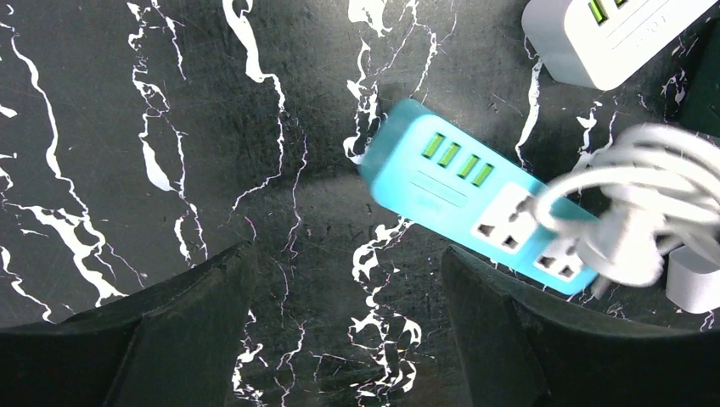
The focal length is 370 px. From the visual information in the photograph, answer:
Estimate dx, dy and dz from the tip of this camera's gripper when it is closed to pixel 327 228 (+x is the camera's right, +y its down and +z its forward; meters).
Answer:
(-0.013, -0.005, 0.062)

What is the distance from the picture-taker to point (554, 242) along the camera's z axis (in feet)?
0.67

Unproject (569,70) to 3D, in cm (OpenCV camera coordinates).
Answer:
(10.3, -6.5, 17.3)

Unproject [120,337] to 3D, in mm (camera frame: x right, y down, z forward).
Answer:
(-40, 23, 63)

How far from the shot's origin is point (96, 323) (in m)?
0.07

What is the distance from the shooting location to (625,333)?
5.8cm

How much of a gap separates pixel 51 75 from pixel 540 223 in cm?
24.0

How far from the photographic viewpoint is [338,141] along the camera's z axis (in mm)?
189

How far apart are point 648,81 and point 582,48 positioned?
8.0cm

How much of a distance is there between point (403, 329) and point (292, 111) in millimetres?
169

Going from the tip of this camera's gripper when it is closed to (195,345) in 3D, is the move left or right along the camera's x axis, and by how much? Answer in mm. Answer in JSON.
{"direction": "left", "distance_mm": 38}

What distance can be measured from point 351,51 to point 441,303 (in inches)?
6.88

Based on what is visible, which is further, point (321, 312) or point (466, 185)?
point (321, 312)

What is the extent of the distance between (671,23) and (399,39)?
0.384ft

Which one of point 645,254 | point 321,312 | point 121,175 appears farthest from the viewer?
point 321,312

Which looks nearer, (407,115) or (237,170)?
(407,115)

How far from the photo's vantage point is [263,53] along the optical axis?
0.540 ft

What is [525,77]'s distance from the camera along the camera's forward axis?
0.19 meters

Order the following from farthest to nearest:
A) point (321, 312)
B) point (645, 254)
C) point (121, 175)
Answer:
point (321, 312), point (121, 175), point (645, 254)

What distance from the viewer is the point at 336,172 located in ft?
0.65

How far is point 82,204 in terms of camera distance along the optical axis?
18.2 centimetres

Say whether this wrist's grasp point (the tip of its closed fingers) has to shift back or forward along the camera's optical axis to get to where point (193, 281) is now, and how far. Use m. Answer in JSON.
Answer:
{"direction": "back", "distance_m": 0.051}

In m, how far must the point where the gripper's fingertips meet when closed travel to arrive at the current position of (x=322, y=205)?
0.06

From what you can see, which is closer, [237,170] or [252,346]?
[237,170]

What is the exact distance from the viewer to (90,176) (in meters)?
0.18

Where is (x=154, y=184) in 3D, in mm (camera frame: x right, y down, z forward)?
(-100, -11, 184)

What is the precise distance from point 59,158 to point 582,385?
0.21m
